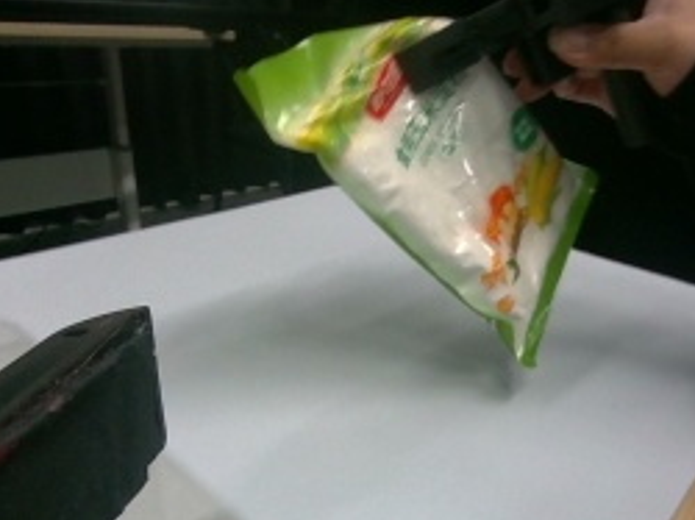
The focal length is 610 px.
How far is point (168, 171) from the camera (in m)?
2.407
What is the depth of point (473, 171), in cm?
33.7
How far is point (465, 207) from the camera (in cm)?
33.5
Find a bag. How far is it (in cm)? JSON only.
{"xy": [465, 187], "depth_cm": 33.5}
